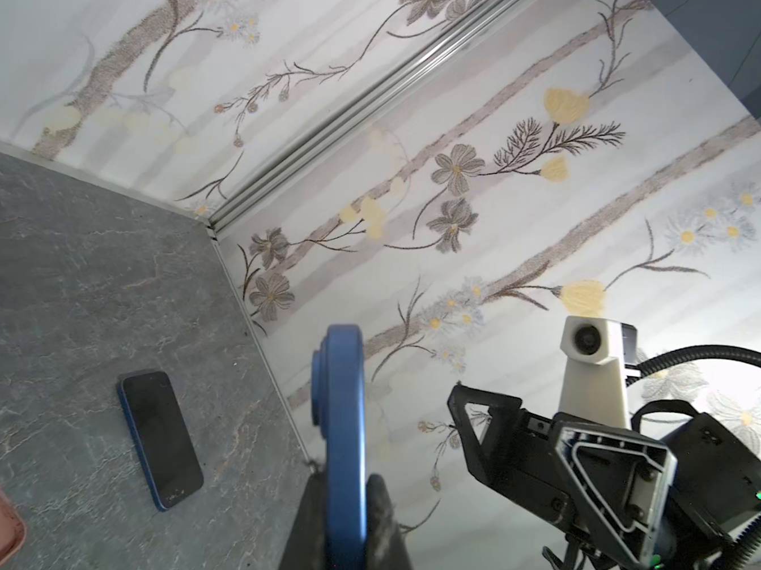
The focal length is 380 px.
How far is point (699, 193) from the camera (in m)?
0.643
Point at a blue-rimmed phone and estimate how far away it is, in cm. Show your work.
Position in the image: (158, 439)
Endpoints: (134, 446), (186, 428)
Size in the image = sqrt((186 - 134)^2 + (446 - 428)^2) = 55 px
Real size ≈ 6.4 cm
Distance from the camera = focal length * real size / size in the image = 380 * 6.4 / 55 = 44.2 cm
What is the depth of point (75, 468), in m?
0.357
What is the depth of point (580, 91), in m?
0.710
